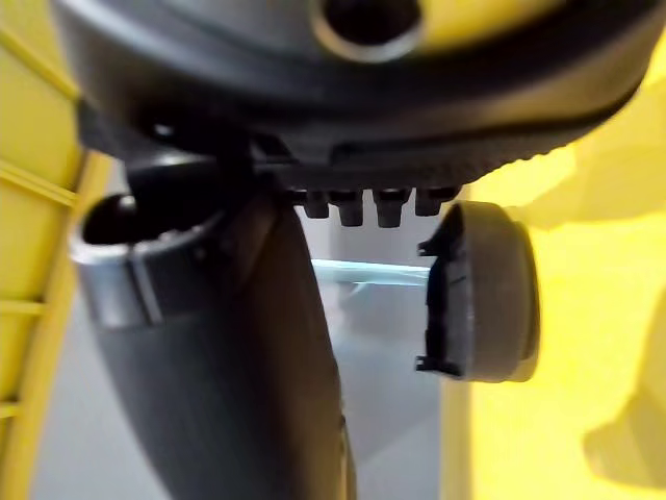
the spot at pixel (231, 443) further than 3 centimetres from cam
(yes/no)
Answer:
Yes
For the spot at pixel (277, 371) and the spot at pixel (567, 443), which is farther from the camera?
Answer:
The spot at pixel (567, 443)
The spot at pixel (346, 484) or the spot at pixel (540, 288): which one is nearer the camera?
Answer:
The spot at pixel (346, 484)
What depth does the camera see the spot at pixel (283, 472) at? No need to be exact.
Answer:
7 centimetres
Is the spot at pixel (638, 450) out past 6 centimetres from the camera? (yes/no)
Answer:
Yes
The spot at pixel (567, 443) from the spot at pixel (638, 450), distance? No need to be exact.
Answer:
4 centimetres
